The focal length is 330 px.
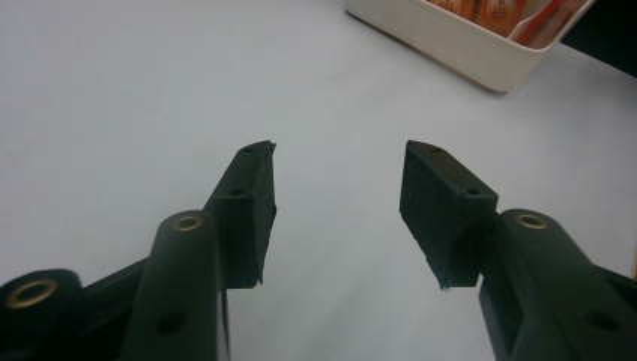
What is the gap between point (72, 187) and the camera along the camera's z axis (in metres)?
0.18

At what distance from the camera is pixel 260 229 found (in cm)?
8.8

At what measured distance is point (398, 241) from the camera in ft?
0.64

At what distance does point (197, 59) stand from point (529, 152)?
29.4 centimetres

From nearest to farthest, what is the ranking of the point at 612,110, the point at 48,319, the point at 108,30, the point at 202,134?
the point at 48,319 → the point at 202,134 → the point at 108,30 → the point at 612,110

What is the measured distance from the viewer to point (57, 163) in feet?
0.61

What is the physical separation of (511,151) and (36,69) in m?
0.37

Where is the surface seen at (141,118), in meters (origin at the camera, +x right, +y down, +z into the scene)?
(-0.121, -0.043, 0.222)

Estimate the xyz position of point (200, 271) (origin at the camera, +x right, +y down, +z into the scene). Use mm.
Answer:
(-23, 18, 63)

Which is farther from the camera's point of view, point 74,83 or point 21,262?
point 74,83

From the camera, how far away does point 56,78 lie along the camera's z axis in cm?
23.0

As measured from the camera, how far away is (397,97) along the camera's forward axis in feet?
0.97

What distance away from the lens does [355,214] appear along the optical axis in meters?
0.20

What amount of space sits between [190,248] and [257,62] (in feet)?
0.83

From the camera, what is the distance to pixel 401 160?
0.24 meters

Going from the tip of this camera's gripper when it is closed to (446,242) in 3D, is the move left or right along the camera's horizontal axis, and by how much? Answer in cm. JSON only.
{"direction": "right", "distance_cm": 2.8}

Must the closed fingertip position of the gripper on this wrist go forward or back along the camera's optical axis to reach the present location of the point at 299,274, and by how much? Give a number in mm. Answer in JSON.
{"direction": "forward", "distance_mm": 64}

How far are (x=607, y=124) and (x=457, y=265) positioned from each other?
0.37 m

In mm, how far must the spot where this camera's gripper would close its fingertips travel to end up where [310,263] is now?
85

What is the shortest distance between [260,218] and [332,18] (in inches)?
13.65

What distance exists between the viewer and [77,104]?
0.718ft

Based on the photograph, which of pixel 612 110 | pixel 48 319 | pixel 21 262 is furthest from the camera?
pixel 612 110

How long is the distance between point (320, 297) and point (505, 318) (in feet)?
0.36

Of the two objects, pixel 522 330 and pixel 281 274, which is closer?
pixel 522 330

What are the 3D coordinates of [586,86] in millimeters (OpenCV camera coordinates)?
(316, -111, 382)

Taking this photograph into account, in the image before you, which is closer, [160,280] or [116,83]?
[160,280]

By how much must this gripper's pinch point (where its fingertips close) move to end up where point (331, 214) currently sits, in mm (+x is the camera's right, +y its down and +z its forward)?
(3, 25, 92)
